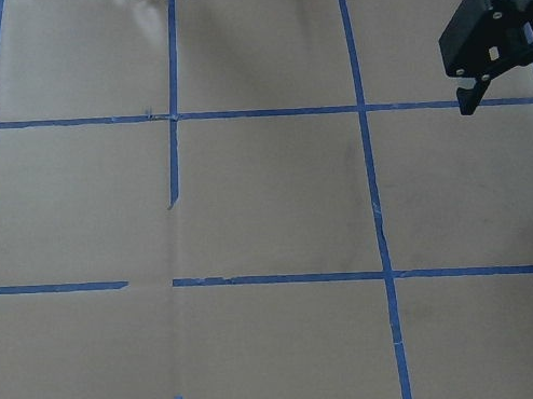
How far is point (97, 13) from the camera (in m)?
1.06
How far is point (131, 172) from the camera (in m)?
0.95
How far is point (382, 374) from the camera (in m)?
0.82
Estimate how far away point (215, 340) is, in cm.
85.1
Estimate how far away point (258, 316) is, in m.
0.86
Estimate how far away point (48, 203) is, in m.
0.94
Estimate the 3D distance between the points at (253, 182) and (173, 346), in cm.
23.8
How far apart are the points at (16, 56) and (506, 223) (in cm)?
67.2
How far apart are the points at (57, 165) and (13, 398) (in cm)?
30.6
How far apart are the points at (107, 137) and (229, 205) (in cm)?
18.9
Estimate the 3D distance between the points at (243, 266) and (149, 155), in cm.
19.4
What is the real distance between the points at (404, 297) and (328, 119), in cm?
25.7
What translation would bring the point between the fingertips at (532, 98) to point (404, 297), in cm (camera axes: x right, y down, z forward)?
2.4, 13.7, 34.6
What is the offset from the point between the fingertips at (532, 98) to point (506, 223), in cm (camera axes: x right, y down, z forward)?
15.7, 5.0, 37.9
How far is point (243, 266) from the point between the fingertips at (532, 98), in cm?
41.6
